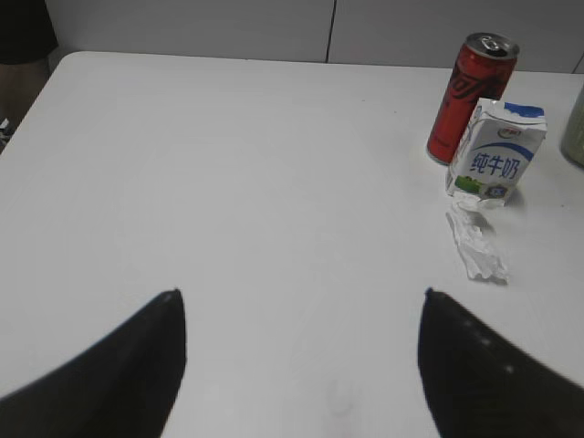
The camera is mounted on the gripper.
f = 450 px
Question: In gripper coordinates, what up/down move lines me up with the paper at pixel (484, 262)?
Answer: Down: 13.0 cm.

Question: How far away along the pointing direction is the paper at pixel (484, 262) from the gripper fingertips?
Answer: 27.6 cm.

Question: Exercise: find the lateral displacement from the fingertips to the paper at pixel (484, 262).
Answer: Right: 17.6 cm.

